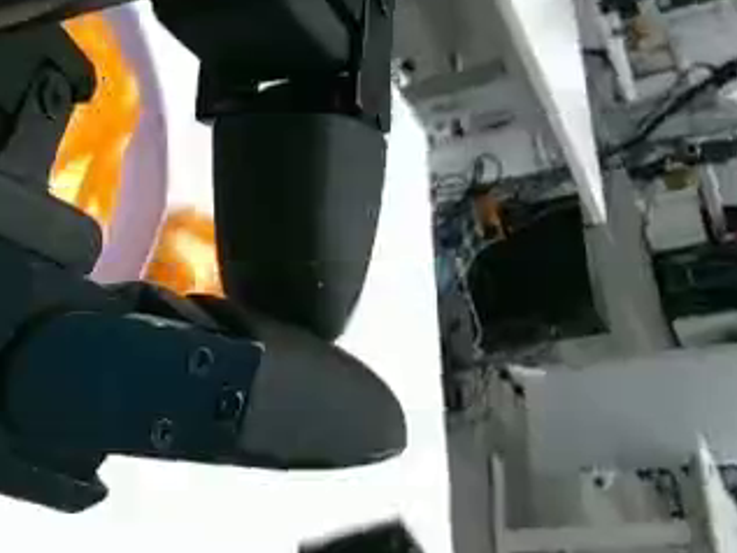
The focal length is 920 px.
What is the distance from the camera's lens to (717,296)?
5120 mm

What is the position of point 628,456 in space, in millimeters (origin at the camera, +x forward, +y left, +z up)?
(3171, -840, -585)

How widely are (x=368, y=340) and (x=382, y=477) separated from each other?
9.6 centimetres

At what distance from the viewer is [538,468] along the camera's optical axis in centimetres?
329.6

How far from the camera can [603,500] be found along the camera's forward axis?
355.1 centimetres

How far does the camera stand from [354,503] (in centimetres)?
60.4

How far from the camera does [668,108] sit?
247.2 cm

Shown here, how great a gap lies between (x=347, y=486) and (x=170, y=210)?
9.19 inches

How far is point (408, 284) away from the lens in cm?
78.0

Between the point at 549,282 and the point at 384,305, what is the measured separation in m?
2.145

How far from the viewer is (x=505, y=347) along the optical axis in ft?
9.400

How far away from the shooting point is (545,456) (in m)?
3.294

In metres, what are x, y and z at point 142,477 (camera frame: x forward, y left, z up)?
(0.400, 0.099, -0.088)

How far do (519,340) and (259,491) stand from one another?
2.400m

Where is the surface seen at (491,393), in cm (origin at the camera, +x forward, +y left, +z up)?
(310.4, -39.2, -37.9)

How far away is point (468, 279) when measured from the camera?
9.517 feet

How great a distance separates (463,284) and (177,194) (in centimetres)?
245.6
